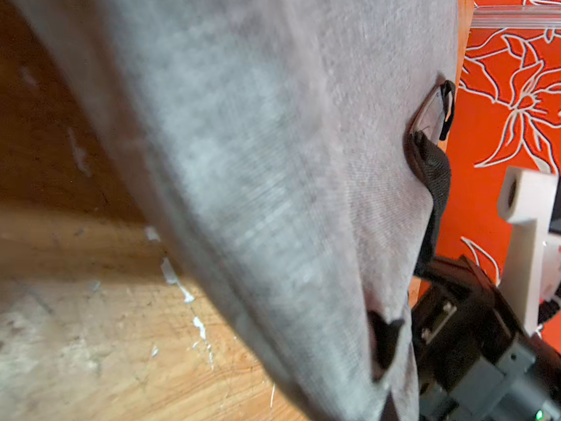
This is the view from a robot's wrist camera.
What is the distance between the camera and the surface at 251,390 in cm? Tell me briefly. Approximately 18.7 centimeters.
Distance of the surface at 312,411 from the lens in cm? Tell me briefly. I'd estimate 7.3 centimeters.
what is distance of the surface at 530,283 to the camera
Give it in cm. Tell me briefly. It's 16.6 centimeters away.
